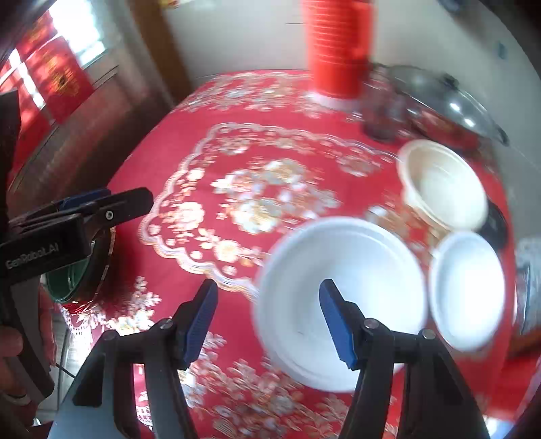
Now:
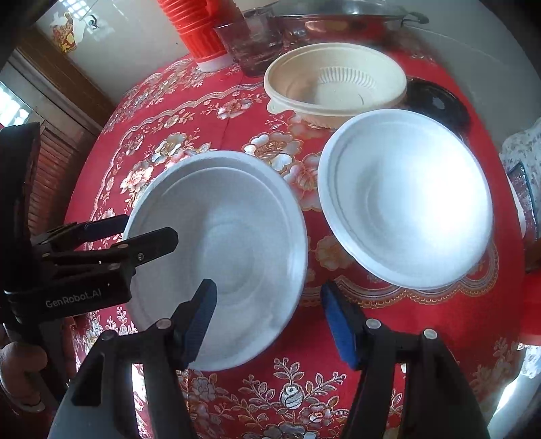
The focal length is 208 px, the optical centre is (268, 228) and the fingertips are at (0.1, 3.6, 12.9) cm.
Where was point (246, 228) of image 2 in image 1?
[366, 287]
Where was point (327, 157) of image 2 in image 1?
[440, 260]
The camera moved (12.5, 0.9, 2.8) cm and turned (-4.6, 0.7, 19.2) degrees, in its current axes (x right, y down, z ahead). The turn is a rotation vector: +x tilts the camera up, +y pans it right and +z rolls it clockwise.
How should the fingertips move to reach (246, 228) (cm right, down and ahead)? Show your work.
Same point in image 1: (366, 287)
Lens distortion: too large to triangulate
Estimated depth ≈ 16.1 cm
Right of the camera = (x - centre x) * depth / focal length = (246 - 268) * 16.1 / 208 = -1.7 cm
Down from the camera = (y - centre y) * depth / focal length = (228 - 228) * 16.1 / 208 = 0.0 cm
From the fingertips = (right, down, depth) - fingertips = (-1.7, 0.0, 16.1) - (0.1, 3.6, 12.9) = (-1.8, -3.6, 3.2) cm
Between the fingers? no
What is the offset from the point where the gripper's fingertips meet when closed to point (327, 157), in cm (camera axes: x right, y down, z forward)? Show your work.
Same point in image 1: (440, 260)
Lens distortion: too large to triangulate
Estimated depth ≈ 12.3 cm
Right of the camera ≈ 3.8 cm
Down from the camera ≈ -4.5 cm
From the fingertips = (right, down, depth) - fingertips = (3.8, -4.5, 12.3) - (0.1, 3.6, 12.9) = (3.7, -8.1, -0.6) cm
Between the fingers? no
